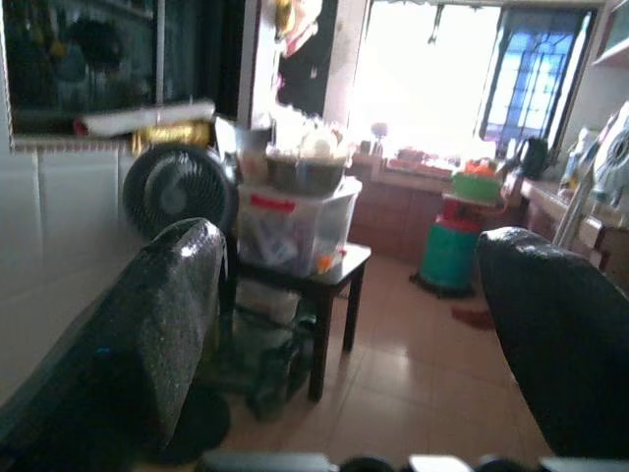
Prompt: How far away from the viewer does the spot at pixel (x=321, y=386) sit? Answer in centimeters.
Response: 128.7

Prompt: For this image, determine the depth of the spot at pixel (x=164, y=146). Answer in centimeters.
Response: 85.8

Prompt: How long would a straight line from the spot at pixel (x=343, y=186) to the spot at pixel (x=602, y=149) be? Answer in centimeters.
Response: 78.5

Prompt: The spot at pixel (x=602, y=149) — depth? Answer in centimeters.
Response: 119.7

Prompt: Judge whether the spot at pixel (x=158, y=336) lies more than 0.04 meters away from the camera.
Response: Yes

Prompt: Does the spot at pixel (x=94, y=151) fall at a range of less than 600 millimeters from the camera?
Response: No

